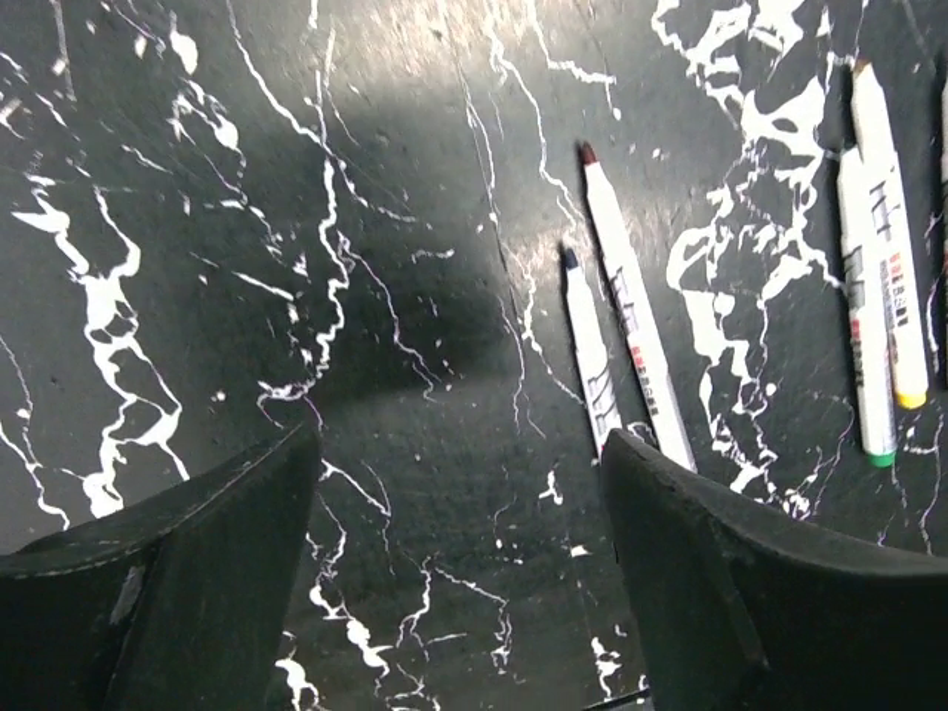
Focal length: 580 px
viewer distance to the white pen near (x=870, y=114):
17.8 cm.
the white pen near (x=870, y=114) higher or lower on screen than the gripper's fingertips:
Higher.
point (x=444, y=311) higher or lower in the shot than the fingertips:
Higher.
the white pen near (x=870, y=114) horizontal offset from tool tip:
Right 12.7 cm.
